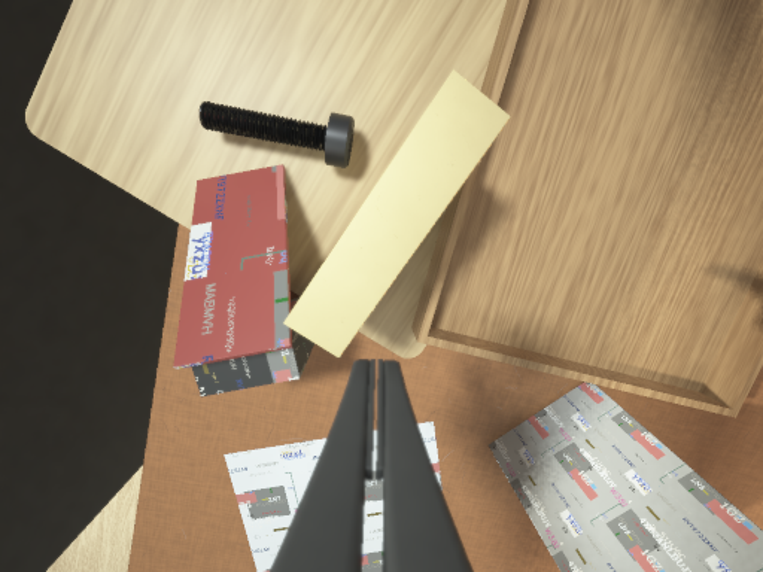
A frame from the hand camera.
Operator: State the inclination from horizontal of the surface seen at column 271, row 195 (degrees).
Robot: about 39 deg
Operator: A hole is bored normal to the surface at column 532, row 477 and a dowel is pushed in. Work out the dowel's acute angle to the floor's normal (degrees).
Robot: about 74 deg
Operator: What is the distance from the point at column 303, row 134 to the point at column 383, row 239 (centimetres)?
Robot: about 13.1 cm
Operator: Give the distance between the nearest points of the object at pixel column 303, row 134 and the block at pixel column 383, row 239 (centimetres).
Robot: about 3.0 cm
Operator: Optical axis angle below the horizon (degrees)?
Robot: about 78 deg
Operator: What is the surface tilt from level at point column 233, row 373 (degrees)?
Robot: about 0 deg
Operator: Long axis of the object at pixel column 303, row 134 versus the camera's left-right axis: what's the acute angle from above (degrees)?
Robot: about 10 deg
